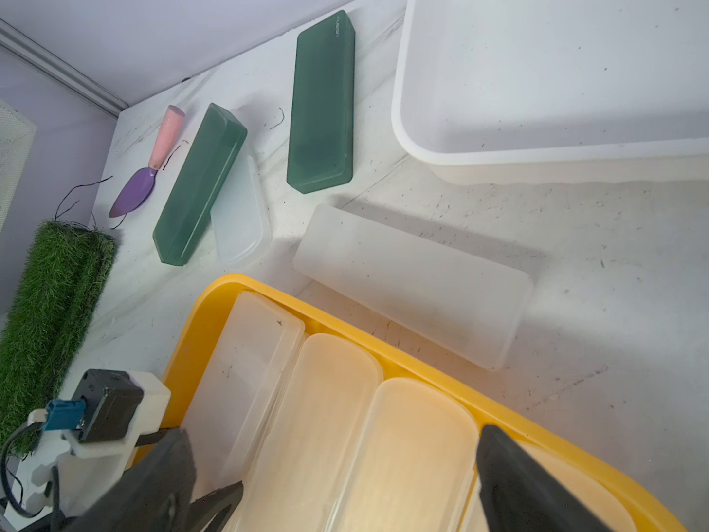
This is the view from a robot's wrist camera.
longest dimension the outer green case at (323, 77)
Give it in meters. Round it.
~0.20m
